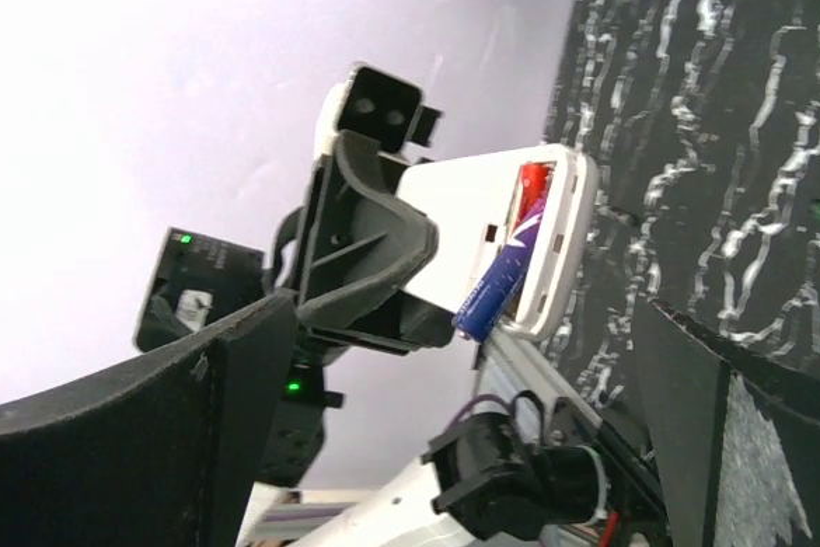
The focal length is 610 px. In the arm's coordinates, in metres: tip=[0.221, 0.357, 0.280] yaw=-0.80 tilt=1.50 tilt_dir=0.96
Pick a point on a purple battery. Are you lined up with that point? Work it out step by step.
Purple battery: at (475, 317)
Spot straight below the gripper: (538, 321)
Error right in the image ≈ -0.007 m
Error up in the image ≈ 0.001 m
Image right, in the arm's axes = (cos(yaw), sin(yaw)) = (cos(-0.80), sin(-0.80)) = (0.697, -0.717)
Image up, in the arm's axes = (-sin(yaw), cos(yaw)) = (0.717, 0.697)
Move = error right × image right + error up × image up = -0.007 × (0.697, -0.717) + 0.001 × (0.717, 0.697) = (-0.004, 0.006) m
Target = tip + move = (0.221, 0.357) + (-0.004, 0.006) = (0.217, 0.363) m
Length of the move = √((-0.004)² + 0.006²) = 0.007 m
Lined up (within 0.02 m)? 0.007 < 0.02, so yes
